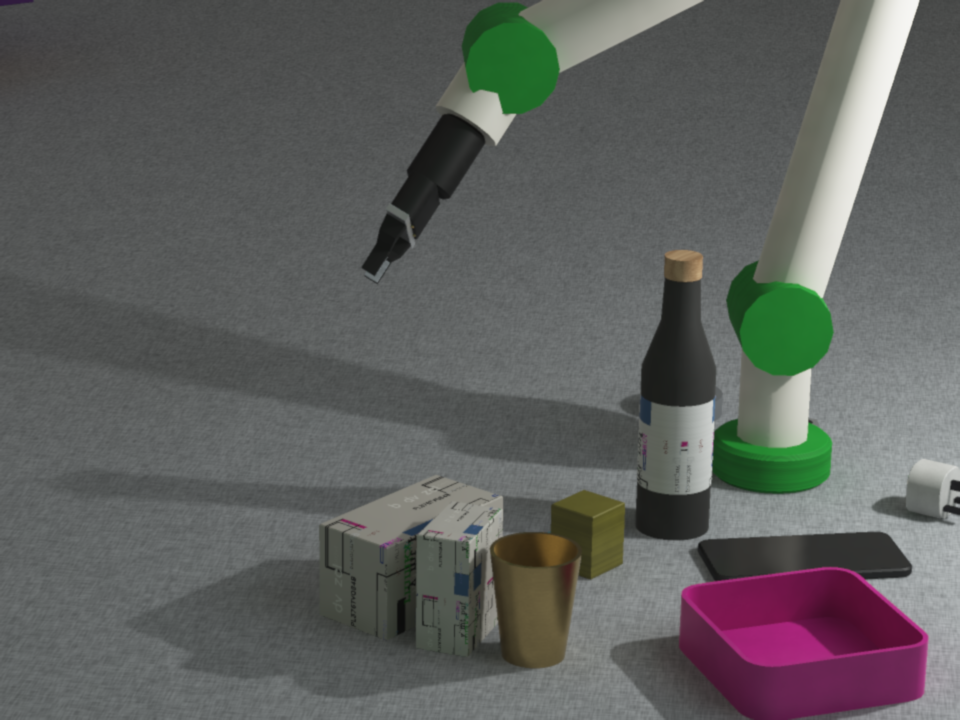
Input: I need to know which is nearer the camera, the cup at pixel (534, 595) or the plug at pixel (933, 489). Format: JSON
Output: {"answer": "cup"}
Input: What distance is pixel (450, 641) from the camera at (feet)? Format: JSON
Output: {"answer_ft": 6}
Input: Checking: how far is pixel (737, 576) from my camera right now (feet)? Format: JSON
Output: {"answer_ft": 7}
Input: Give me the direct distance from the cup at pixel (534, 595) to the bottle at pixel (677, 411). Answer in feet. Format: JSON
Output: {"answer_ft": 1}
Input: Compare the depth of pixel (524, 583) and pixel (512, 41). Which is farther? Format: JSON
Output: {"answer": "pixel (512, 41)"}
